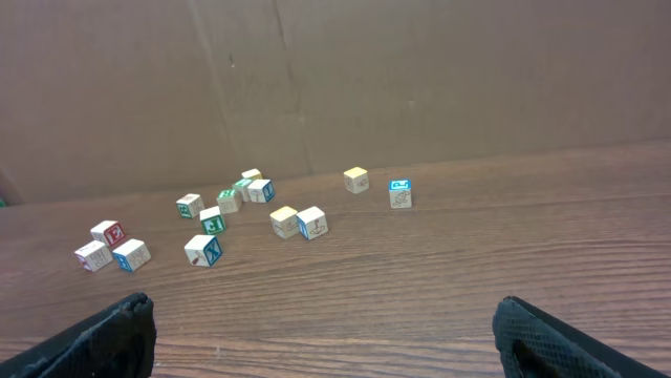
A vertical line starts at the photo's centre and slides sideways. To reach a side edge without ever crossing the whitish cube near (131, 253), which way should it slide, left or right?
right

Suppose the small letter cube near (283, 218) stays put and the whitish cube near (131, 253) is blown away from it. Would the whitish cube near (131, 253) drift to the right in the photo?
no

